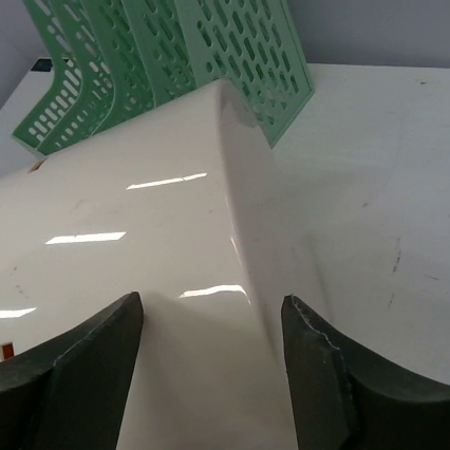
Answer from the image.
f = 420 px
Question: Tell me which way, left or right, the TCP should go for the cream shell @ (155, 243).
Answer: Confirmed: left.

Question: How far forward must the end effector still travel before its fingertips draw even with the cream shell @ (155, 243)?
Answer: 1.7 centimetres along the approach axis.

